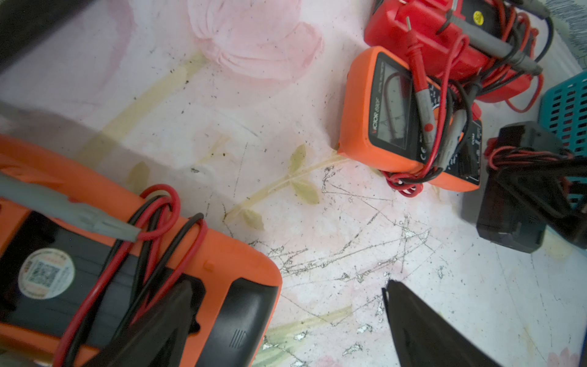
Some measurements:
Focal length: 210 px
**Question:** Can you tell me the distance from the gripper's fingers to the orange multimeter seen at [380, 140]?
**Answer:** 4.5 inches

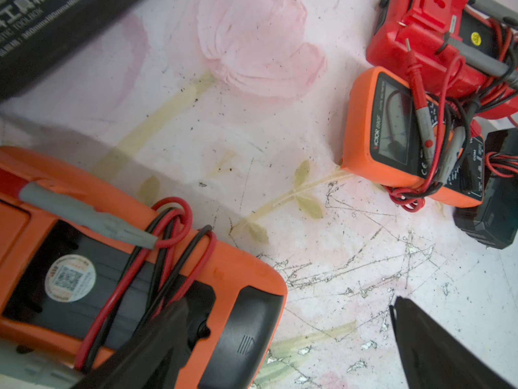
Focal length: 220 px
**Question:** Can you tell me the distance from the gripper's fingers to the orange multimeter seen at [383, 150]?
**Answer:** 5.0 inches

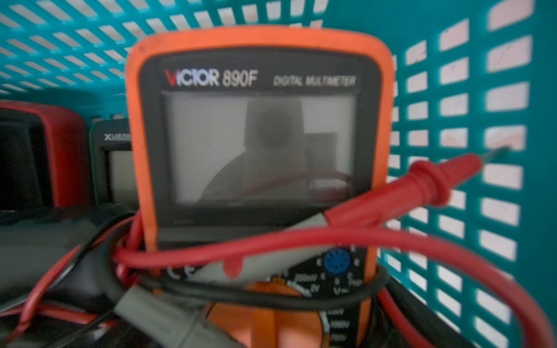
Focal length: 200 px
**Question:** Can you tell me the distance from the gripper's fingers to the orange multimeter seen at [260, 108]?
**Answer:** 3.0 inches

